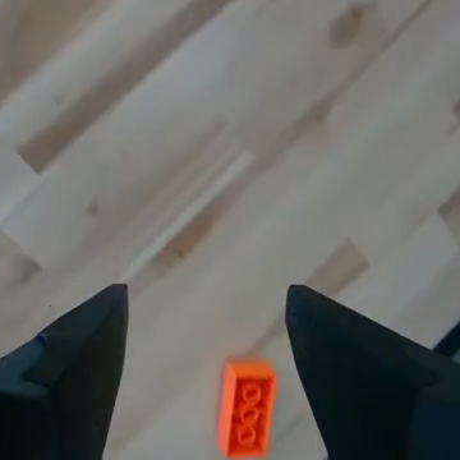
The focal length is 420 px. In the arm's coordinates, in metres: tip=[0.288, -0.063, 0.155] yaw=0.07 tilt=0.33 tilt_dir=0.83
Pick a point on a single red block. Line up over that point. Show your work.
Single red block: pixel (247, 408)
Spot straight below the gripper: (132, 233)
Error right in the picture ≈ 0.077 m
Error up in the picture ≈ -0.125 m
Picture right, in the arm's axes = (cos(yaw), sin(yaw)) = (cos(0.07), sin(0.07)) = (0.998, 0.070)
Picture up, in the arm's axes = (-sin(yaw), cos(yaw)) = (-0.070, 0.998)
Move = error right × picture right + error up × picture up = 0.077 × (0.998, 0.070) + (-0.125) × (-0.070, 0.998) = (0.086, -0.119) m
Target = tip + move = (0.288, -0.063) + (0.086, -0.119) = (0.374, -0.182) m
Length of the move = √(0.086² + (-0.119)²) = 0.147 m
Lined up before moving (within 0.02 m)? 0.147 ≥ 0.02, so no
